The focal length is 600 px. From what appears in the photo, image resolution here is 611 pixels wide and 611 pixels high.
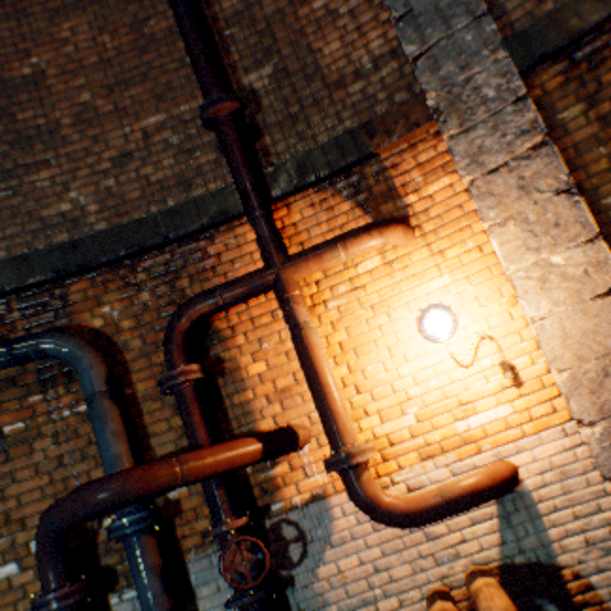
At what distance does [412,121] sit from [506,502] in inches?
119

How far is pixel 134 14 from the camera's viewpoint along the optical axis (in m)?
5.90

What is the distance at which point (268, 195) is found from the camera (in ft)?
16.8

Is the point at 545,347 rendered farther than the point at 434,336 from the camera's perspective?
No

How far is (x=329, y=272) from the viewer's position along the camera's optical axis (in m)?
4.98

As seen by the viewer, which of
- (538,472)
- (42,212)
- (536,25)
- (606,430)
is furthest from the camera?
(42,212)

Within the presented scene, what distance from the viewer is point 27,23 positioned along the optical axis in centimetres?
594

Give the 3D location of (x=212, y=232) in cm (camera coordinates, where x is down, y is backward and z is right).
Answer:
(-61, -524, -80)

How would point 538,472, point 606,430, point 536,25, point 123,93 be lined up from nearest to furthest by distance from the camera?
point 606,430, point 538,472, point 536,25, point 123,93

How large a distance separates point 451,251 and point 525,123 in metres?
1.06

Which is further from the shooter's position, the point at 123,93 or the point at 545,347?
the point at 123,93

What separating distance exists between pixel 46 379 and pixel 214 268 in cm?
162

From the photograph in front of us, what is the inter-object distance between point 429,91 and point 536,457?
290 cm

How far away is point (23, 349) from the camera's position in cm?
455

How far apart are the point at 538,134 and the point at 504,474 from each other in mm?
2435

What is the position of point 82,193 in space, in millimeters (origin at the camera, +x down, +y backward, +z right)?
(-978, -5422, -1968)

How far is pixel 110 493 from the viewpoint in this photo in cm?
364

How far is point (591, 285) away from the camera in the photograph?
13.5 ft

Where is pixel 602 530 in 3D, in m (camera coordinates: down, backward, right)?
(1.56, -4.06, 2.05)

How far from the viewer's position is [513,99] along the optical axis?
4.48m

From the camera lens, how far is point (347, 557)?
4.46 m

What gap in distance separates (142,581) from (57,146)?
3802mm

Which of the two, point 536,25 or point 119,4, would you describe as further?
point 119,4
